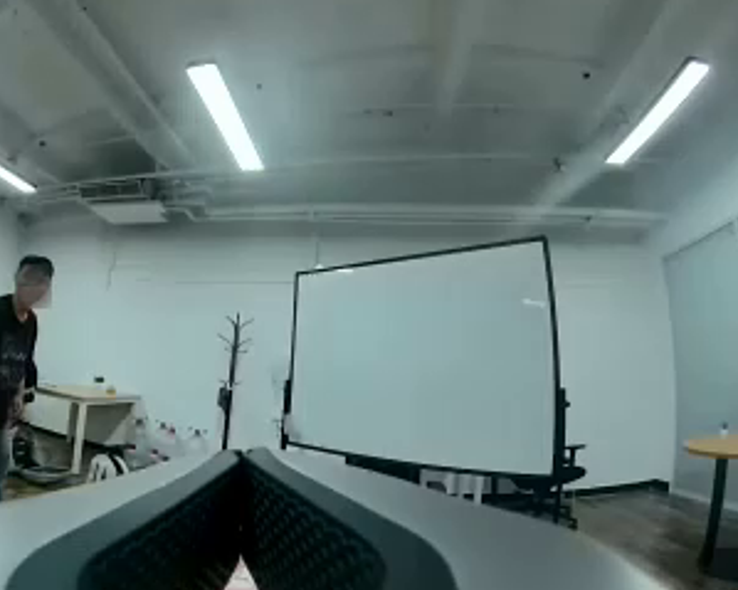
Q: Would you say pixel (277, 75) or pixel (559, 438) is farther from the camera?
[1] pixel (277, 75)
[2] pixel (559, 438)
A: [1]
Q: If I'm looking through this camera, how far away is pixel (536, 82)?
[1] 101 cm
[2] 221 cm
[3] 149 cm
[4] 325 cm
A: [4]
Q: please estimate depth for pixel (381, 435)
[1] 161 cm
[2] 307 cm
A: [1]
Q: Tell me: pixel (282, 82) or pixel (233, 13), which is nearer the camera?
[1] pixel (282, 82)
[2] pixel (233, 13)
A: [2]
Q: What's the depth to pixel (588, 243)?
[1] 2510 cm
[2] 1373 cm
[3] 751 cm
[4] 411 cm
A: [4]
